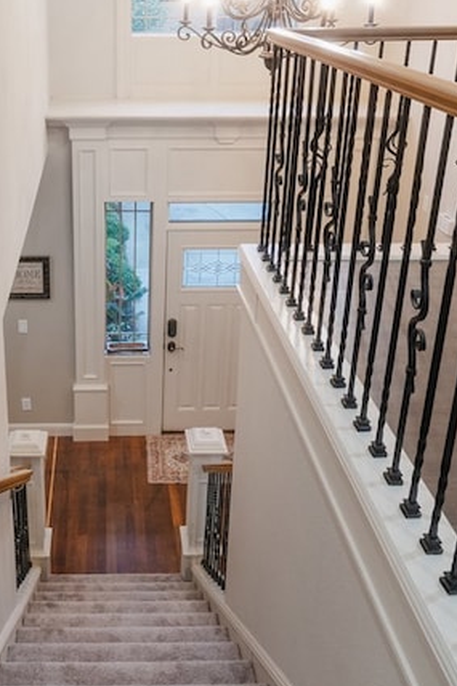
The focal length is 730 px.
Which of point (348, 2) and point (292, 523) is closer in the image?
point (292, 523)

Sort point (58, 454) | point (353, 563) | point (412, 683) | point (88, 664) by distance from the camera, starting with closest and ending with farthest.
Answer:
1. point (412, 683)
2. point (353, 563)
3. point (88, 664)
4. point (58, 454)

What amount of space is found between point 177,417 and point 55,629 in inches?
127

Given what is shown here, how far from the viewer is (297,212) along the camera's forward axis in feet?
8.64

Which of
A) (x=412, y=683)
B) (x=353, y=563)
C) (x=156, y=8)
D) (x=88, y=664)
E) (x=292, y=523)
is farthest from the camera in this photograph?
(x=156, y=8)

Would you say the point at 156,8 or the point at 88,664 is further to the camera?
the point at 156,8

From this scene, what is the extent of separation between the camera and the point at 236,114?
5.65 metres

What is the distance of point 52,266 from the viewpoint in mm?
6157

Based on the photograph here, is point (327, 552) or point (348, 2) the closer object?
point (327, 552)

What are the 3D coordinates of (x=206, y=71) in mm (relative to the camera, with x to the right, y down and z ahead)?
(-180, -2258, 5856)

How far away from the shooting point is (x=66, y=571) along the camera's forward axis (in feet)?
18.8

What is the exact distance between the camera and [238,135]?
5772mm

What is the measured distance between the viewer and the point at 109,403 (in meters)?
6.88

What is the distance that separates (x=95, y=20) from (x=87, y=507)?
4.00 m

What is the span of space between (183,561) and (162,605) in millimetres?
651

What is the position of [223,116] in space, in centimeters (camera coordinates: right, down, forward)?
(-4, -178, 560)

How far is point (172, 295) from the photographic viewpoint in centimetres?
646

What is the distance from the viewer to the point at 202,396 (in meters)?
7.00

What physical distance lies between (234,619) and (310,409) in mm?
1784

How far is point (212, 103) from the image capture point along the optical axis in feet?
19.5

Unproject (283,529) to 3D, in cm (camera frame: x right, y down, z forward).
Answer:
(17, 61, 270)

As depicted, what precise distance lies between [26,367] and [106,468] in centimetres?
114

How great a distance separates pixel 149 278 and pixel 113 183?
3.13ft
